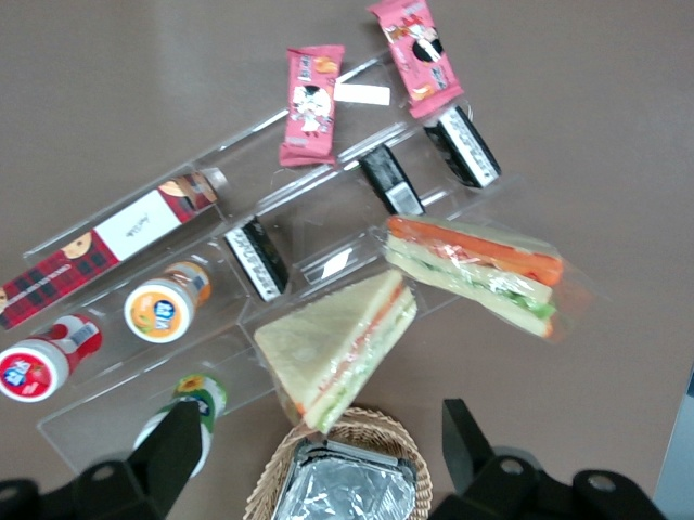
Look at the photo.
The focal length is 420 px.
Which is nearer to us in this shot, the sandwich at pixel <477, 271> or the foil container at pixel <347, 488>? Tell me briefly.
The sandwich, it seems.

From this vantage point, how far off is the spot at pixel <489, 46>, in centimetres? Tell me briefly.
About 47.3 cm from the camera.

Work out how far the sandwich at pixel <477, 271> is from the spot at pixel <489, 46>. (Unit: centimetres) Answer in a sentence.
I get 30.9 cm.

